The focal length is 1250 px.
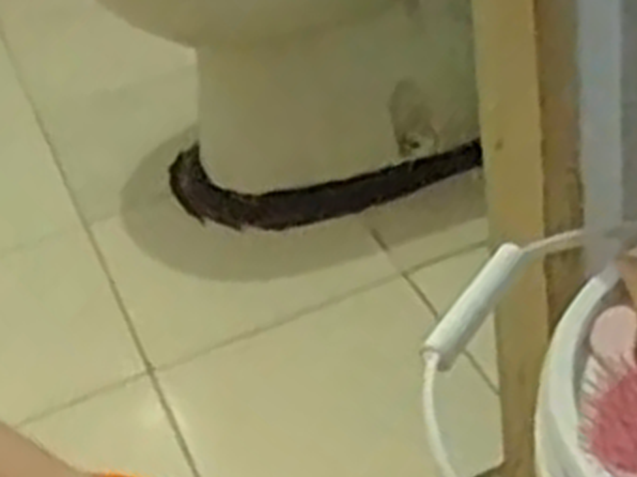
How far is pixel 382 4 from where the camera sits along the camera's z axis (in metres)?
1.48

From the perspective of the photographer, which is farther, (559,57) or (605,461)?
(559,57)

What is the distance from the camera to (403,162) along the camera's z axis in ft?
5.08

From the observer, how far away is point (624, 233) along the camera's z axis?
798 mm

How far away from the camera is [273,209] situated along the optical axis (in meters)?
1.58

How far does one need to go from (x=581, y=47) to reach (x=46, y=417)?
2.672ft

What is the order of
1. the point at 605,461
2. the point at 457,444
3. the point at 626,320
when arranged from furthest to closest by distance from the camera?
the point at 457,444 → the point at 626,320 → the point at 605,461

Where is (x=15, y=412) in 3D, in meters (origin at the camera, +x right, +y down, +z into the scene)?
(-0.325, 0.186, 1.343)

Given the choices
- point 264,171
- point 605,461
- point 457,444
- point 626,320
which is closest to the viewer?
point 605,461

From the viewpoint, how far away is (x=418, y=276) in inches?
57.72

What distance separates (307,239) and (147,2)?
1.156 ft

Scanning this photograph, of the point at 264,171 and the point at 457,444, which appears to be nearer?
the point at 457,444

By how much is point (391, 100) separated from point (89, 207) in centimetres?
43.7

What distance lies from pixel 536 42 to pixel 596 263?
0.15m

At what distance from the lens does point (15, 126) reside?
182.2cm

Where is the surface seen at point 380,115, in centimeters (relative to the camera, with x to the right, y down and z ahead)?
(7.6, -15.2, 153.6)

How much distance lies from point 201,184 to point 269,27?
9.01 inches

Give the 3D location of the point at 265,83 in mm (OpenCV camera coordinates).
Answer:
(-65, -191, 1529)

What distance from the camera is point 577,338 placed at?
0.74 m

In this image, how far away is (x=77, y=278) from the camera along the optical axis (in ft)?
4.90

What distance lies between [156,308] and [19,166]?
1.294 ft

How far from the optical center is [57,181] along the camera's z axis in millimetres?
1712
